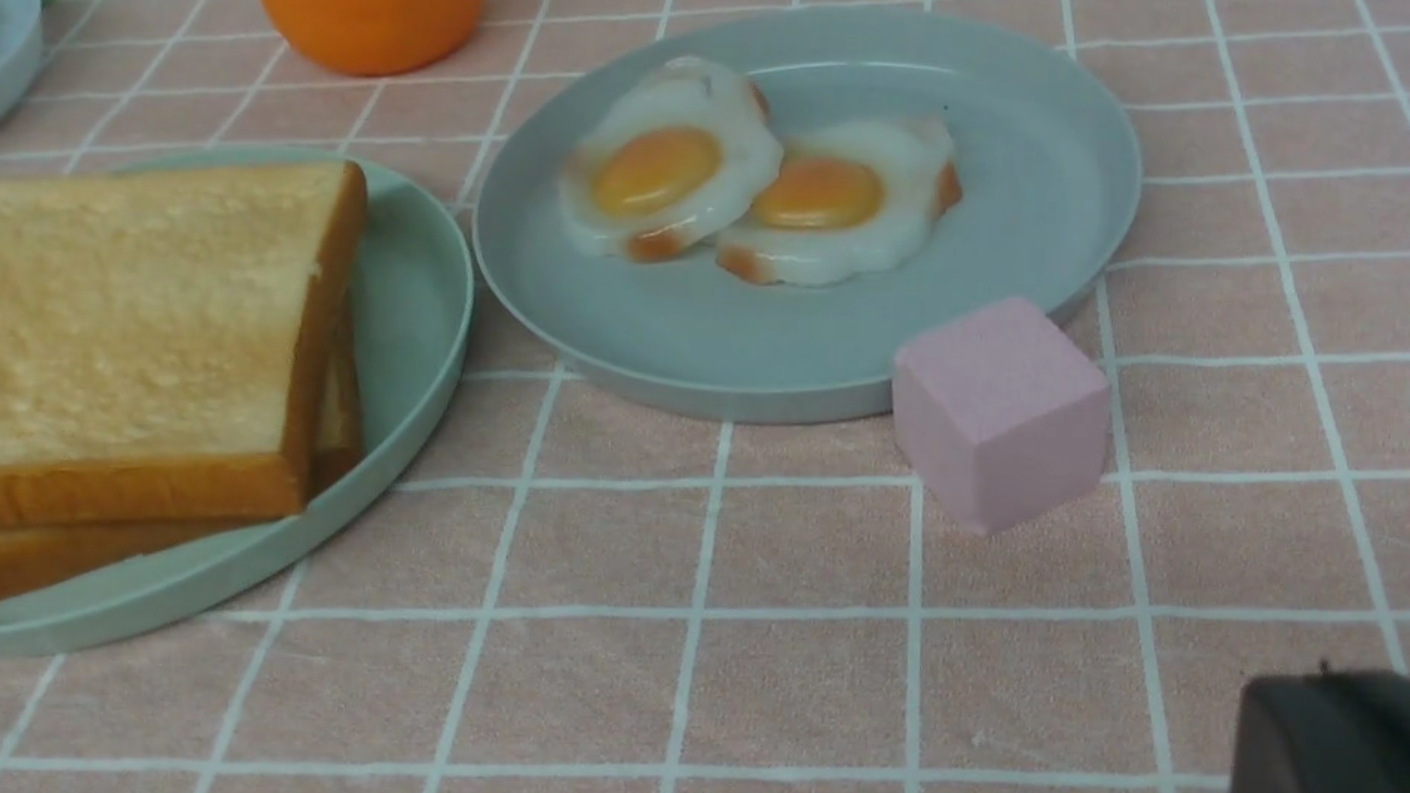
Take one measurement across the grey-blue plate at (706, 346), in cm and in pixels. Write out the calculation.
Real size ≈ 18.3 cm
Edge pixels: (476, 215), (1132, 215)
Apparent size = 1132 - 476 = 656 px
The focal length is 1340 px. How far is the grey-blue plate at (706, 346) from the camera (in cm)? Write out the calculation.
Depth = focal length · real size / apparent size = 1340 · 18.3 / 656 = 37.4 cm
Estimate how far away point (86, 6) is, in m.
0.558
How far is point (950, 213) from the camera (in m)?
0.388
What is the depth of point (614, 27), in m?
0.498
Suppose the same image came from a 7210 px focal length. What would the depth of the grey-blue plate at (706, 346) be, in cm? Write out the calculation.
Depth = focal length · real size / apparent size = 7210 · 18.3 / 656 = 201.1 cm
